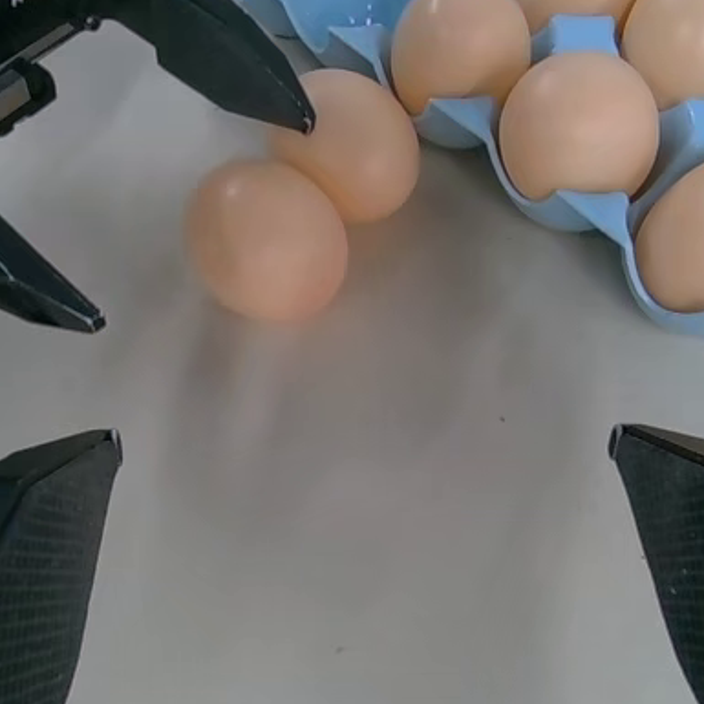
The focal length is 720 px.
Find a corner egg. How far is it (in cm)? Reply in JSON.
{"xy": [582, 119], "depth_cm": 17.9}
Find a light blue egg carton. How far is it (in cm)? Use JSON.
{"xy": [337, 0], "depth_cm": 24.8}
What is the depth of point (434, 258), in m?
0.209
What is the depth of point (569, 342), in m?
0.191
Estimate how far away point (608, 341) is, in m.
0.191
